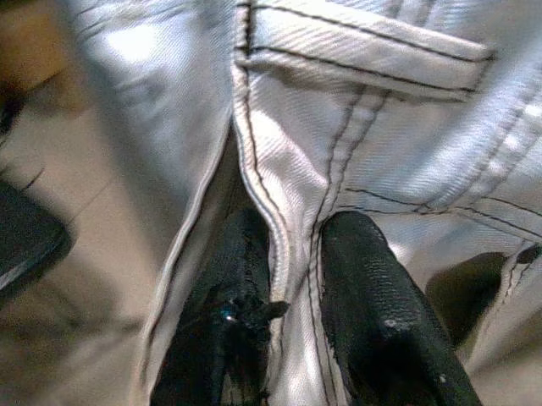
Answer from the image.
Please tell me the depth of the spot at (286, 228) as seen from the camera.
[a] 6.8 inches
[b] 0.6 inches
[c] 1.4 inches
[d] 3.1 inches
d
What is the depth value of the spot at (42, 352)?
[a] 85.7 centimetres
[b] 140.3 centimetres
a
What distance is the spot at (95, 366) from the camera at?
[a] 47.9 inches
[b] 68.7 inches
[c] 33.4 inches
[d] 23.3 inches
c
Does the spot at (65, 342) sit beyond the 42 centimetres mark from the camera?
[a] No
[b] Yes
b
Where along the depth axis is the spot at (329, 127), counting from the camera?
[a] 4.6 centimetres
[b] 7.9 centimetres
b
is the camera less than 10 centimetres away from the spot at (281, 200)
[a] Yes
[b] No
a
